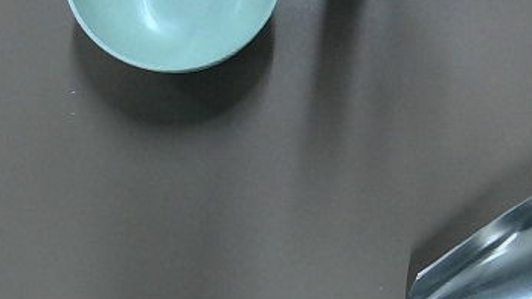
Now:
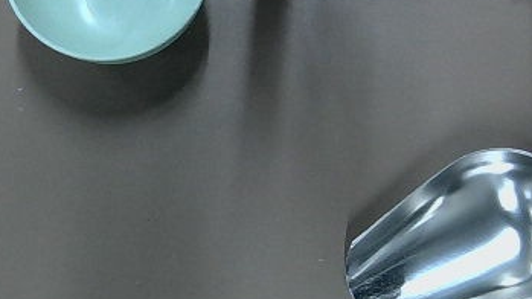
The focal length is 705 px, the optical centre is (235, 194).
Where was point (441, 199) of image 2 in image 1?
[514, 234]
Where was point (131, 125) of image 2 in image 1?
[188, 136]
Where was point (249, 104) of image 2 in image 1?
[312, 119]
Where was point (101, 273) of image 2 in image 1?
[150, 289]
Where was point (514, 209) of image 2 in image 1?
out of view
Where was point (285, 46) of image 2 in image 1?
[354, 59]
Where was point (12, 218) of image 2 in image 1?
[61, 227]
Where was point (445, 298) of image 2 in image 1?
out of view
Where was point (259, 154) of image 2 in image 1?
[321, 173]
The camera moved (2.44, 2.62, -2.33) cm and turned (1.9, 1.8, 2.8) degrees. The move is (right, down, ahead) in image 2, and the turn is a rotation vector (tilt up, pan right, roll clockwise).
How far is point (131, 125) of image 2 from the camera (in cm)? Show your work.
Match in image 1: (188, 136)
Lens distortion: small
Without the rotation = (188, 136) rotated by (-1.9, -1.8, -2.8) degrees = (164, 162)
Parallax in y = 162 − 125 = 37 px
Pixels from centre = 162 − 194 = -32 px
Depth = (focal length × move down − pixels from centre × move ahead) ÷ parallax = (705 × 2.62 − (-32) × (-2.33)) ÷ 37 = (1847.1 − 74.56) ÷ 37 = 1772.54 ÷ 37 = 47.9 cm
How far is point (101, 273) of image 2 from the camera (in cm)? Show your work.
Match in image 1: (150, 289)
Lens distortion: small
Without the rotation = (150, 289) rotated by (-1.9, -1.8, -2.8) degrees = (132, 318)
Parallax in y = 318 − 273 = 45 px
Pixels from centre = 318 − 194 = 124 px
Depth = (focal length × move down − pixels from centre × move ahead) ÷ parallax = (705 × 2.62 − 124 × (-2.33)) ÷ 45 = (1847.1 − (-288.92)) ÷ 45 = 2136.02 ÷ 45 = 47.5 cm
